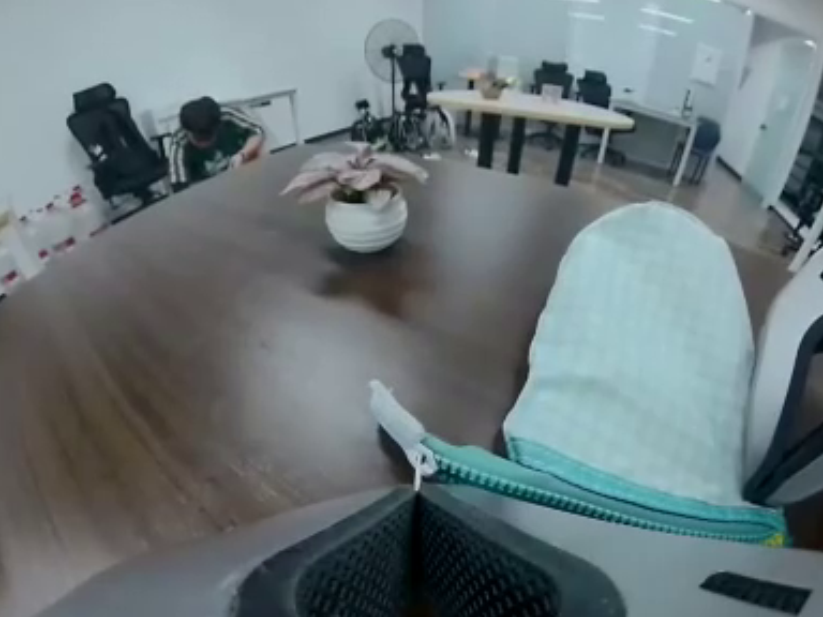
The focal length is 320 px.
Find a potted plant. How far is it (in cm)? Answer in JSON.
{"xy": [358, 183], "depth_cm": 19.8}
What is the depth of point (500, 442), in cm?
13.4
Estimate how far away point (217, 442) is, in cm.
13.0
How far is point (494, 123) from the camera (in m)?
1.27
